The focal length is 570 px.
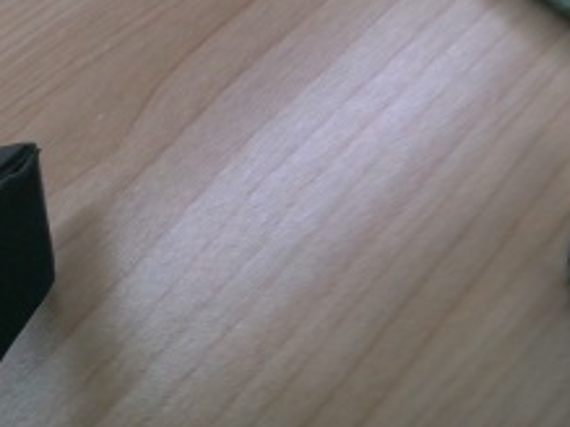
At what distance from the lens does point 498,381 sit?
0.10 meters

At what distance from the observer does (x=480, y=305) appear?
0.331 ft

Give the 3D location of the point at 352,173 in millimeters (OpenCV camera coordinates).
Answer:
(13, -8, 108)

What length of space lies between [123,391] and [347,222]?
49 mm

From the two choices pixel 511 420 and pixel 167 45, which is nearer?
pixel 511 420

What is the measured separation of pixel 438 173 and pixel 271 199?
32mm

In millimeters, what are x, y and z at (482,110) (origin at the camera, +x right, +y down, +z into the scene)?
(40, -21, 112)

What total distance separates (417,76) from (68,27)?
2.94 inches

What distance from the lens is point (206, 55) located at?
0.12 meters

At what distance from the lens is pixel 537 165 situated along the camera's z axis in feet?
0.36

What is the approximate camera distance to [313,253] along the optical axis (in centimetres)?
10.4

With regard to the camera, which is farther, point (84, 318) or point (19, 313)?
point (84, 318)

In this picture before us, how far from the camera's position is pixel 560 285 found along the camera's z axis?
102 millimetres

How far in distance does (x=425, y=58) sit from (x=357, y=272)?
4.7 cm

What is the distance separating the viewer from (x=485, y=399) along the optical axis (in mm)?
96

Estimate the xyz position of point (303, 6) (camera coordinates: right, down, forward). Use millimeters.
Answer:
(4, -45, 120)

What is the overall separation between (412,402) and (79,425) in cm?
5.5

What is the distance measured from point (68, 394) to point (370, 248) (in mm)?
58

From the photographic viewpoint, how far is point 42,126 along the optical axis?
0.11m

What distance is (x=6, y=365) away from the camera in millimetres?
98
